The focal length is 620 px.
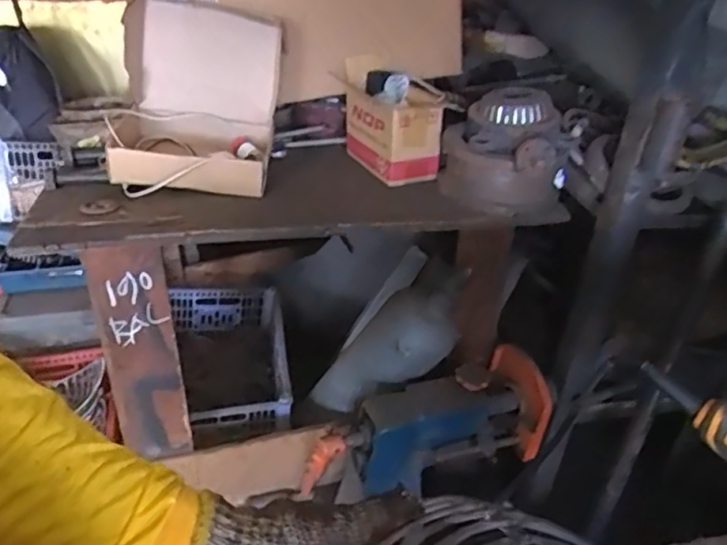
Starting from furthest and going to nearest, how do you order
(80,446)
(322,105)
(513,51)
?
(513,51) → (322,105) → (80,446)

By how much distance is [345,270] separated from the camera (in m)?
1.74

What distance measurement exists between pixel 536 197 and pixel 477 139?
0.475 ft

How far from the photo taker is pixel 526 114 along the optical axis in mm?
1042

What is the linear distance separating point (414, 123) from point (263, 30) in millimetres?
321

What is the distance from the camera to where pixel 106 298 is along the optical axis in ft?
3.37

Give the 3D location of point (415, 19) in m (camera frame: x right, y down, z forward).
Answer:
(0.109, -0.534, 1.307)

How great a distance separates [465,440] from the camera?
117.6 centimetres

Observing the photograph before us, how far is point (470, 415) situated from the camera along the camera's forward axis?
1.19 metres

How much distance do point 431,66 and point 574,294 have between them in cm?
61.0

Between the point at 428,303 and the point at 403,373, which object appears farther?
the point at 403,373

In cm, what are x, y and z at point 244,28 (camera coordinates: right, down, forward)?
(-21.6, -44.5, 112.7)

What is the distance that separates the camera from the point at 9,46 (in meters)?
1.48

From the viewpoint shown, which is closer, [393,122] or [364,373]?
[393,122]

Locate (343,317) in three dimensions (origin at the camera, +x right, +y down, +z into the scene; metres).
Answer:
(-0.057, 0.127, 1.768)

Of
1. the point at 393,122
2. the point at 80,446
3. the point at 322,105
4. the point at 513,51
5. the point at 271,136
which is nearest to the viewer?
the point at 80,446

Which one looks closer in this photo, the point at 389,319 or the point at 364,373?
the point at 389,319

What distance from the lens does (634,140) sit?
3.230ft

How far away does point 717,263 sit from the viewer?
1110mm

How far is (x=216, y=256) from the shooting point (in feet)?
6.33

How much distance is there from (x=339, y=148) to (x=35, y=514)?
114.8cm

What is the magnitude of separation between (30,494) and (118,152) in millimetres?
834

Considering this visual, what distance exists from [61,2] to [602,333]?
171.3cm
